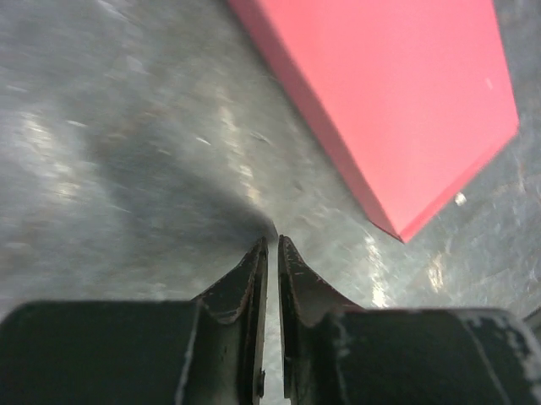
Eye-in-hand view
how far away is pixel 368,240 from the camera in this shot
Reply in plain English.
Approximately 0.178 m.
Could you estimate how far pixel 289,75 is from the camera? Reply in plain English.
About 0.119 m.
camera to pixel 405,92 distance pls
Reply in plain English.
About 0.123 m from the camera.
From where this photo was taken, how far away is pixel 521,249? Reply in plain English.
Looks like 0.244 m.
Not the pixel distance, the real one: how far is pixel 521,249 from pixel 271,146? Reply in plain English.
About 0.220 m.
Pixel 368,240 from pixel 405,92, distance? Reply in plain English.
~0.082 m
